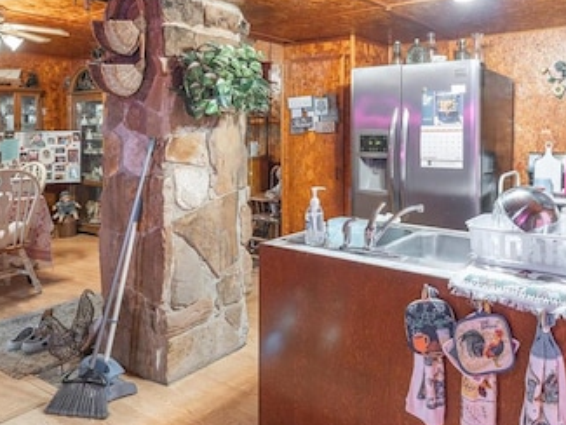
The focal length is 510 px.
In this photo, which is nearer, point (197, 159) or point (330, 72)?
point (197, 159)

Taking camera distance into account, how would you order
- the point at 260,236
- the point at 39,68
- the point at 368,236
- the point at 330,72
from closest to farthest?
the point at 368,236 < the point at 330,72 < the point at 260,236 < the point at 39,68

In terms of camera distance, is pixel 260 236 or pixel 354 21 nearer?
pixel 354 21

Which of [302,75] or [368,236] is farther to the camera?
[302,75]

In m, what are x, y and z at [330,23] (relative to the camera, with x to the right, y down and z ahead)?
(0.33, -1.28, 3.34)

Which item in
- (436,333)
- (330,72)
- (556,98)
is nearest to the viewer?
(436,333)

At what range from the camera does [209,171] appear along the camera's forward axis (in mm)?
2847

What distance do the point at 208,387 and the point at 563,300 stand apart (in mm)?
1943

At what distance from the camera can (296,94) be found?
4.08 m

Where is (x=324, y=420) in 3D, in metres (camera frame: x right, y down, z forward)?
(0.16, 0.73, 1.84)

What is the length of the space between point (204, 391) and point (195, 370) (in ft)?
0.73

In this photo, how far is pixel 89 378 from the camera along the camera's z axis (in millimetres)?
2665

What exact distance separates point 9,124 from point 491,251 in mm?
6279

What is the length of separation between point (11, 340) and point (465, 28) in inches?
138

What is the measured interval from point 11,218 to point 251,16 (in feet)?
7.97

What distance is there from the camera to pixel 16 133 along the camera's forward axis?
6374 mm

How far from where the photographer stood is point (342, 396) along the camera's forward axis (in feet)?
5.82

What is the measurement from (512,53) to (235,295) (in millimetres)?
2492

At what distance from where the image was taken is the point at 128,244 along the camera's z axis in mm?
2754

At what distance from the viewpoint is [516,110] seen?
3.36 meters

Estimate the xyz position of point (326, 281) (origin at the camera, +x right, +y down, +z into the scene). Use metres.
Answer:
(0.16, 0.23, 1.77)

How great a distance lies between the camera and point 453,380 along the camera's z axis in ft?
4.86

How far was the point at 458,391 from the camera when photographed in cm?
147
